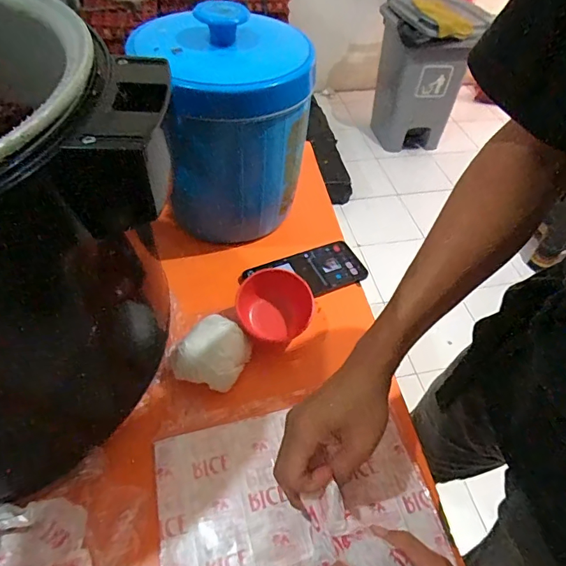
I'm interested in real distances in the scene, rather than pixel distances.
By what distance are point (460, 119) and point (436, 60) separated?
29.53 inches

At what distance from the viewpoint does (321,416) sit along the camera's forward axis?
36.7 centimetres

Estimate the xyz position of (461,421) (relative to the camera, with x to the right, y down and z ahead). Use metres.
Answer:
(0.236, 0.182, 0.574)

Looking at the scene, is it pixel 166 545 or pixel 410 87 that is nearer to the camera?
pixel 166 545

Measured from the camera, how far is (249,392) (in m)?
0.49

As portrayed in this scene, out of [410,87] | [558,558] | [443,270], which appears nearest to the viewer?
[443,270]

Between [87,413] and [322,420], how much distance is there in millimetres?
243

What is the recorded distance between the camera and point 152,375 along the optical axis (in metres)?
0.49

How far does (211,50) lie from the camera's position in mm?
494

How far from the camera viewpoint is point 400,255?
1864 mm

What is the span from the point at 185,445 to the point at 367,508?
18.8 cm

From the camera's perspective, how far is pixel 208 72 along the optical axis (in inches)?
18.67

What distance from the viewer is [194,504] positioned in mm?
416

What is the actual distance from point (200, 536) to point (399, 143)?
7.414ft

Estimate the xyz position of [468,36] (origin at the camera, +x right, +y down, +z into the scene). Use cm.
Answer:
(83.8, -111.5, 190.0)

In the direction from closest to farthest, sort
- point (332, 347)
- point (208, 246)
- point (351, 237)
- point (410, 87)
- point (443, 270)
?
point (443, 270)
point (332, 347)
point (208, 246)
point (351, 237)
point (410, 87)

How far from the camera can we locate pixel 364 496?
0.42 m

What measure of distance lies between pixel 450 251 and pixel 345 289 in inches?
9.62

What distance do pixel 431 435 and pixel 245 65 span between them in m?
0.60

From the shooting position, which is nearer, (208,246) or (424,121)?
(208,246)

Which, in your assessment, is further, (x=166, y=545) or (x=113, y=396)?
(x=113, y=396)

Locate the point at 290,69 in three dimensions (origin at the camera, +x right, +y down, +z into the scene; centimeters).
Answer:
(0.9, -23.5, 47.1)

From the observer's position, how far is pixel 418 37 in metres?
1.90
